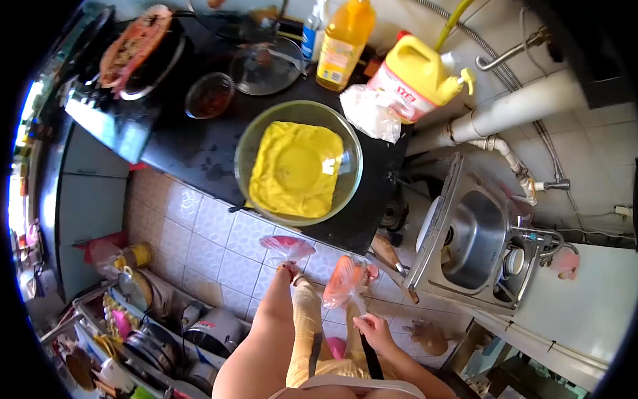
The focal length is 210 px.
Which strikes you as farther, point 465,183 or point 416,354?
point 416,354

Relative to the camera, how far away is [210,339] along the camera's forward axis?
3.125 ft

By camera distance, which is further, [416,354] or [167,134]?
[416,354]

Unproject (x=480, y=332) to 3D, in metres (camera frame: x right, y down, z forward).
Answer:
(1.774, 1.477, 1.443)

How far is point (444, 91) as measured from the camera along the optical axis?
295 millimetres

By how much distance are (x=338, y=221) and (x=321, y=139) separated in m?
0.184

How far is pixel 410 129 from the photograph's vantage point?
0.487m

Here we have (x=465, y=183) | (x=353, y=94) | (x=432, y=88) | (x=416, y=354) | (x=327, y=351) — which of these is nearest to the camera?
(x=432, y=88)

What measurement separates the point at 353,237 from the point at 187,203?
1.092m

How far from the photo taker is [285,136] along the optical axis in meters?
0.443

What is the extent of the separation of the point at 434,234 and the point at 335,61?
0.477m

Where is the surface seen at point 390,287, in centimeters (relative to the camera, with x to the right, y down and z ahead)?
(47.9, 59.6, 127.0)

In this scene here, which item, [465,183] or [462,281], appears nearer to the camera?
[465,183]

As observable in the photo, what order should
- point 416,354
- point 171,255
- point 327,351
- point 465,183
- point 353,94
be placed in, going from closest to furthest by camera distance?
point 353,94, point 465,183, point 327,351, point 171,255, point 416,354

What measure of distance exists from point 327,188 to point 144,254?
1455 mm

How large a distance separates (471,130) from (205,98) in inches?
26.92

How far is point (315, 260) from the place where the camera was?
119.0 centimetres

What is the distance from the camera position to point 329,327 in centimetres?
122.3

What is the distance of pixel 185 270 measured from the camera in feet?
3.648

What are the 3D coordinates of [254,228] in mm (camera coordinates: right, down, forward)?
(-385, 168, 1195)

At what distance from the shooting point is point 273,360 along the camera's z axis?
25.3cm

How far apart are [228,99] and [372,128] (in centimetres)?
35.3

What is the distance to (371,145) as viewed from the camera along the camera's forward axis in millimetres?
477
